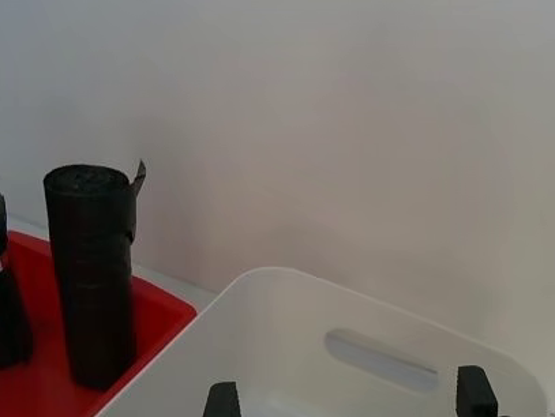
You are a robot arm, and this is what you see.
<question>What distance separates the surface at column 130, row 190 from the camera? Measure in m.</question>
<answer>0.319 m</answer>
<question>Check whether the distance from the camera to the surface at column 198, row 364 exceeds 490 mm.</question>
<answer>No</answer>
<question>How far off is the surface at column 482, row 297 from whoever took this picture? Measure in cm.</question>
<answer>38.1 cm</answer>
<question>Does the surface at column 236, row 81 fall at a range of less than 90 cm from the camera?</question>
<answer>Yes</answer>
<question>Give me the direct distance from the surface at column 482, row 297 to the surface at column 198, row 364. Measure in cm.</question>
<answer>20.9 cm</answer>
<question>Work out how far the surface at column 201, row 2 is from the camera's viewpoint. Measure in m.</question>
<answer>0.368 m</answer>
